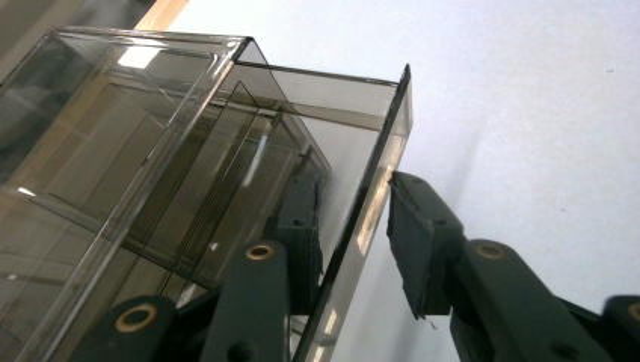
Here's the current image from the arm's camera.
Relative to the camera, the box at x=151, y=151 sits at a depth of ten centimetres.
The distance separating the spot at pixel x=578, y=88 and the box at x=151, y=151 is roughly twenty-one centimetres.
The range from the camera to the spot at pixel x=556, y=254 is fifteen centimetres.
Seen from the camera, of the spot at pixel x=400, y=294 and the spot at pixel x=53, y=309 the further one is the spot at pixel x=400, y=294.
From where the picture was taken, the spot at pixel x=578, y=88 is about eighteen centimetres away.
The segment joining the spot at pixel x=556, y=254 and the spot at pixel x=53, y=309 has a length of eighteen centimetres.
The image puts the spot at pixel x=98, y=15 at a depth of one hundred sixty-five centimetres.
